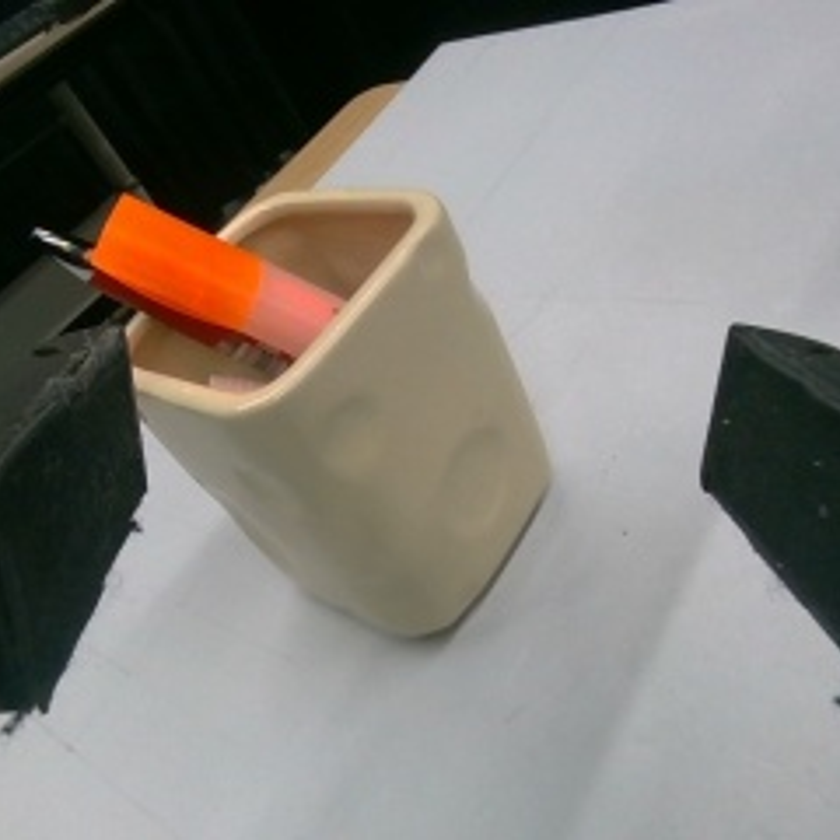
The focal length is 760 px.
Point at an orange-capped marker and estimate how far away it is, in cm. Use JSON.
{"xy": [180, 267], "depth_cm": 19.0}
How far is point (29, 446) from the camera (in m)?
0.07
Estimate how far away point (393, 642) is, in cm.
23.4
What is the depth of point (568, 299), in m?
0.31
